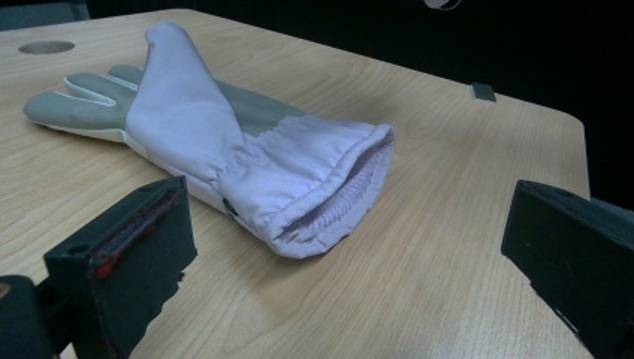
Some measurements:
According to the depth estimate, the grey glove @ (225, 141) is 7.1 inches from the camera.
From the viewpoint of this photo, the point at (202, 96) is 8.0 inches away.
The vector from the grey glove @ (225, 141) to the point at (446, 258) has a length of 5.3 inches.
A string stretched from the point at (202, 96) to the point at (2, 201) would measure 4.7 inches.
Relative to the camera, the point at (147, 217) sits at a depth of 2.7 inches.
